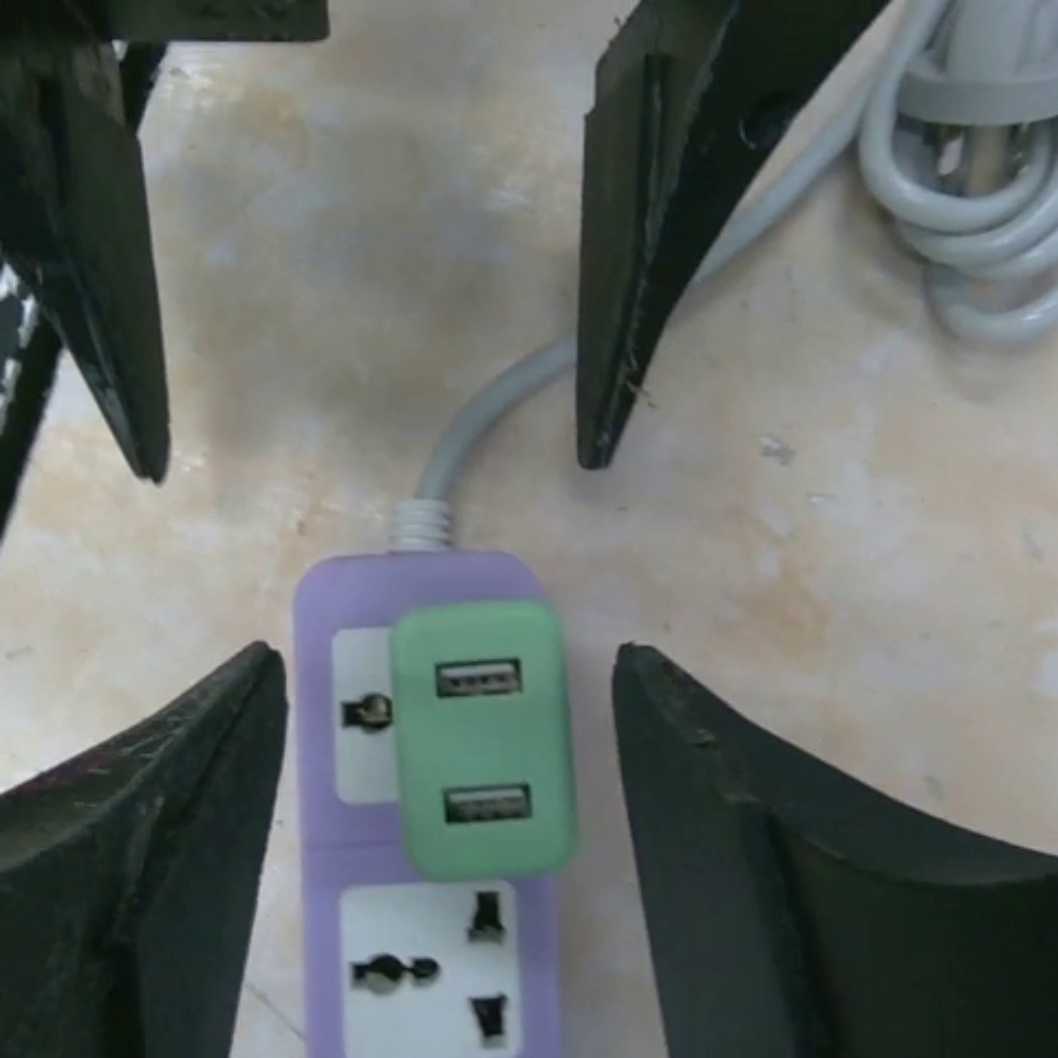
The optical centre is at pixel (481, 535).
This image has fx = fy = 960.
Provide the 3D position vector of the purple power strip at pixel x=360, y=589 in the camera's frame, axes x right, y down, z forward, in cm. (-2.3, 1.0, 18.5)
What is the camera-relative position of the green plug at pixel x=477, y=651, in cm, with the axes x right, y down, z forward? (-0.1, 1.7, 13.8)
